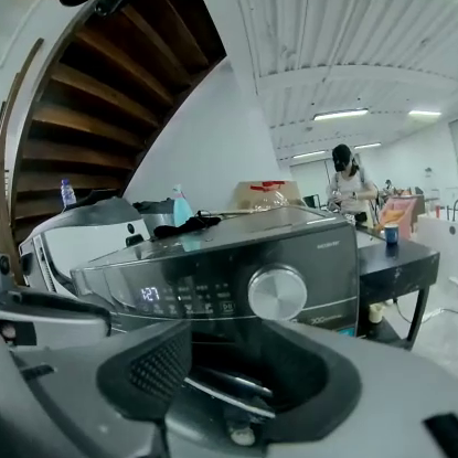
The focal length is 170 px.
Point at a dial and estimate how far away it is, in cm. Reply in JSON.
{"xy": [278, 291], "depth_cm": 16.9}
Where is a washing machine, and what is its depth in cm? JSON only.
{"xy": [205, 258], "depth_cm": 20.0}
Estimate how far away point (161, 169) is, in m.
1.671
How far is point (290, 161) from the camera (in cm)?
553.9
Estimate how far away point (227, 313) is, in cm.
20.2
